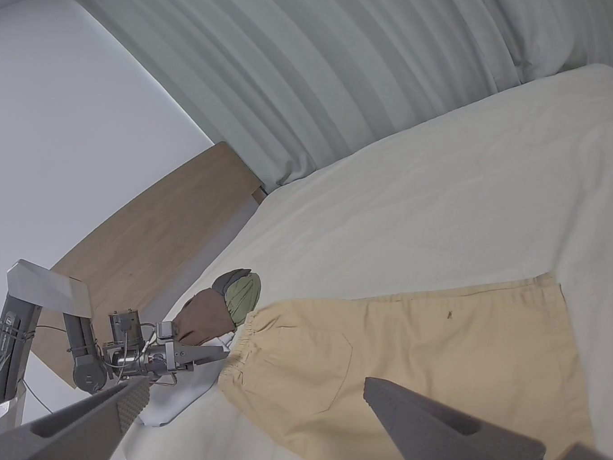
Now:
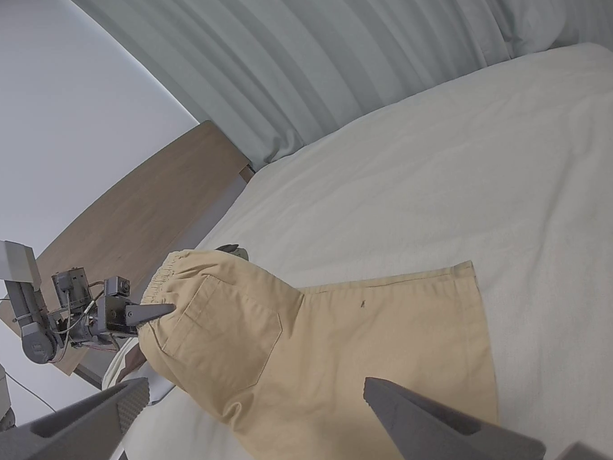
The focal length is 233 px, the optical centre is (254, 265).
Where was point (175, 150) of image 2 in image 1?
[190, 170]
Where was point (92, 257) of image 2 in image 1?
[103, 272]
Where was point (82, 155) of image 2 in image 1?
[99, 171]
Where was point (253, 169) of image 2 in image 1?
[266, 191]
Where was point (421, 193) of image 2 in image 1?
[435, 227]
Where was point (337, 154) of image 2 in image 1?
[350, 181]
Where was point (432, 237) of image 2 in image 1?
[445, 274]
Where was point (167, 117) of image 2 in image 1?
[182, 136]
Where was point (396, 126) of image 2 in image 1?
[409, 154]
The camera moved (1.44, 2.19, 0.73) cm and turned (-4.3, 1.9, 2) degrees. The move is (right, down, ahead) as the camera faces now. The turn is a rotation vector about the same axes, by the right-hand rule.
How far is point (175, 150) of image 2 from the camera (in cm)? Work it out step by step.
Match in image 1: (190, 170)
Lens distortion: too large to triangulate
Depth ≈ 116.1 cm
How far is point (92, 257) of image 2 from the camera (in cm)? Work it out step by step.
Match in image 1: (103, 272)
Lens distortion: too large to triangulate
Depth ≈ 84.7 cm
